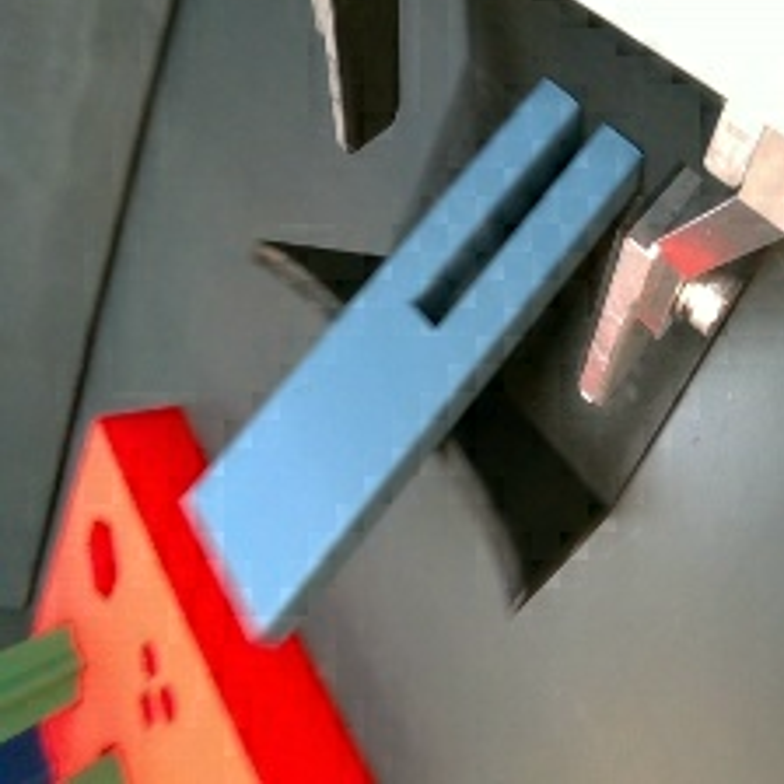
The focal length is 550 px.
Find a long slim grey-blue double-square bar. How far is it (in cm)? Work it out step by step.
Pixel: (295, 491)
Edge pixels: (346, 312), (464, 405)
Size in pixels = sqrt((464 - 346)**2 + (405 - 312)**2) = 150 px
True size ~ 4.2 cm
Distance from the camera = focal length * true size / size in pixels = 550 * 4.2 / 150 = 15.4 cm
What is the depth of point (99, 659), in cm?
30.7
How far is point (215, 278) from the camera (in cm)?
32.1
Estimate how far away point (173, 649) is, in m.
0.264
